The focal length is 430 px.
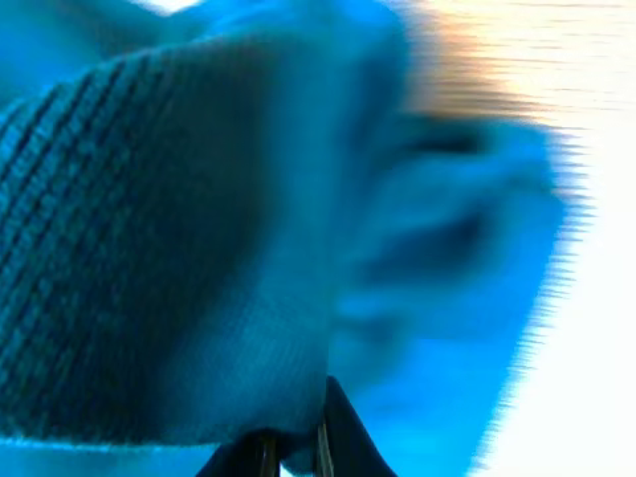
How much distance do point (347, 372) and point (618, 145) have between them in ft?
0.374

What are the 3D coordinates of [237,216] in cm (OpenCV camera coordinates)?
(-1.7, -0.5, 9.3)

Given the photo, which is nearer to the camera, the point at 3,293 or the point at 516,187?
the point at 3,293

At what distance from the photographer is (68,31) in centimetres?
14.4

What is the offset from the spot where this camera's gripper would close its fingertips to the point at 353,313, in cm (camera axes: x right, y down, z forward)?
(1.5, -0.9, 5.2)

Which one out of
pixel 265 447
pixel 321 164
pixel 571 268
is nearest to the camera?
pixel 265 447

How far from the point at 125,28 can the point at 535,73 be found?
0.136 m

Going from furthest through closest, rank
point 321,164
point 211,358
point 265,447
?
point 321,164, point 211,358, point 265,447

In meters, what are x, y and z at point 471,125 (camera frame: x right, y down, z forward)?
(0.049, -0.036, 0.139)

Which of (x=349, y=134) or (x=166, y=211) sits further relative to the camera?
(x=349, y=134)

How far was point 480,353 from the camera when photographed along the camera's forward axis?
6.03 inches

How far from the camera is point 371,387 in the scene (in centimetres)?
15.6

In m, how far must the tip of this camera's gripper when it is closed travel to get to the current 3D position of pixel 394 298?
0.062

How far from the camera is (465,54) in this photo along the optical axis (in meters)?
0.138

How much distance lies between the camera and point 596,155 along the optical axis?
0.450ft

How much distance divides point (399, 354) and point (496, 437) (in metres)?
0.052

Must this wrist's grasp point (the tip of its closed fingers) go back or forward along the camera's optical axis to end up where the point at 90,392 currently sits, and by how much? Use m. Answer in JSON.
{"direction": "back", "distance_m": 0.024}

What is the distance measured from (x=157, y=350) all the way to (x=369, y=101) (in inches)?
3.78

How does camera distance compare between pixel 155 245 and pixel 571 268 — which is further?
pixel 571 268

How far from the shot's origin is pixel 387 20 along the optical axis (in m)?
0.134

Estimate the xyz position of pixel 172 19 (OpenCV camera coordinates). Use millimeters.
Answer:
(-49, -75, 143)

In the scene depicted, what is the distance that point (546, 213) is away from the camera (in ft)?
0.461

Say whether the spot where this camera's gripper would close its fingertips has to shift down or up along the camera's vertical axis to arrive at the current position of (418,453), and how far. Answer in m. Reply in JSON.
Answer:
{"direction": "down", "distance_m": 0.048}

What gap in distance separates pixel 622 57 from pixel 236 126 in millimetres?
119

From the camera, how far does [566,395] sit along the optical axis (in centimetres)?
15.5

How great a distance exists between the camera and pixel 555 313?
14.9 centimetres

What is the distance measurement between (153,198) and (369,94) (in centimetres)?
8.2
